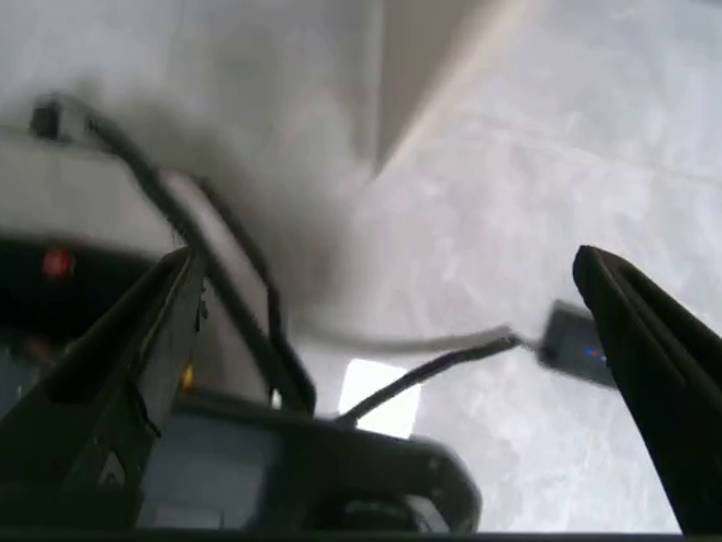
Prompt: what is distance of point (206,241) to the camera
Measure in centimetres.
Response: 52 centimetres

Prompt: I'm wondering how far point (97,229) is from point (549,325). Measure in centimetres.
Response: 67 centimetres

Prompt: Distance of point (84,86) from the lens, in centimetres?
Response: 77 centimetres

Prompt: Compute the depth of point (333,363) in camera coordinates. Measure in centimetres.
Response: 81 centimetres

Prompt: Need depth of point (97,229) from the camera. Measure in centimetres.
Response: 52 centimetres

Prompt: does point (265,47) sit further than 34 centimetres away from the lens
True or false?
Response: true

